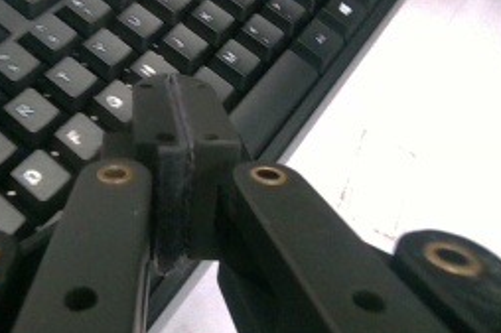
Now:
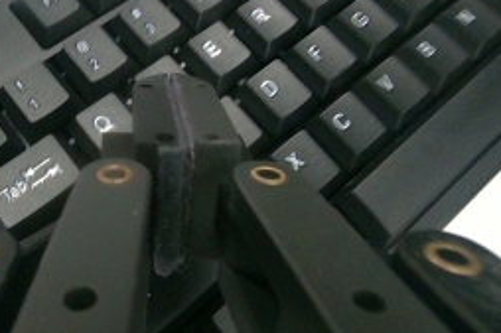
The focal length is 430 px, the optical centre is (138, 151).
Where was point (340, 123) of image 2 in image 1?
hidden
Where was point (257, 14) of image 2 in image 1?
[21, 110]
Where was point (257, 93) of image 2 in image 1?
[20, 182]
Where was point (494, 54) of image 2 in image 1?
[230, 112]
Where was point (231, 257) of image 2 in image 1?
on the gripper
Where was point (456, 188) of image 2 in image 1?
hidden
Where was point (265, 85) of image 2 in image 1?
[27, 174]
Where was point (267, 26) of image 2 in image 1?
[30, 119]
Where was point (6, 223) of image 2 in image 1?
out of view
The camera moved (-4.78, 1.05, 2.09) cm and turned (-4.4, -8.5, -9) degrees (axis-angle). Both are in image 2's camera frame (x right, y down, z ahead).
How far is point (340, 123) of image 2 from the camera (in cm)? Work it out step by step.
Match in image 1: hidden, so can't triangulate
Depth by eye ≈ 11.2 cm
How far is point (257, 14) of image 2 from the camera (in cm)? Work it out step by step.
Match in image 1: (21, 110)
Lens distortion: small
Without the rotation = (21, 110) rotated by (4.4, 8.5, 9) degrees = (96, 65)
Shift in x = 96 - 257 = -161 px
Pixels from centre = 96 - 138 = -42 px
Depth = (focal length · move right - pixels from centre · move ahead) / shift = (430 · (-4.78) - (-42) · 2.09) / (-161) = (-2055.4 - (-87.78)) / (-161) = -1967.62 / (-161) = 12.2 cm
